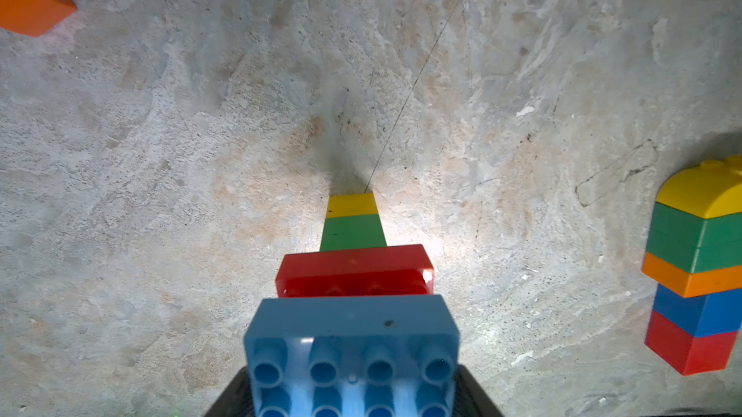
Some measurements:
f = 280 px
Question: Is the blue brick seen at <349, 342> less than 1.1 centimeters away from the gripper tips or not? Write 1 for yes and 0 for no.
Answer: 0

